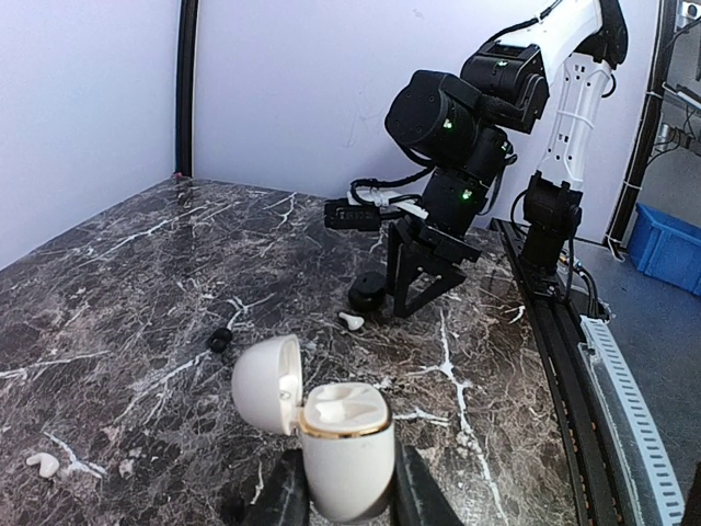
> Between the black earbud @ (220,340) and pixel (47,173), how far is it? I need it in inches. Digits only.
17.5
> Between the white charging case @ (348,456) and the white earbud @ (43,466), how far is it? I need it in inches. Digits only.
10.2
> Between pixel (639,375) and pixel (639,194), how far is it? I need it in inches. Digits only.
21.1
> Between pixel (618,122) and pixel (242,316), how far is it? I need it in inches. Digits only.
30.9
> Between pixel (185,356) and pixel (305,378), how far is it? I need it in inches. Digits only.
4.4
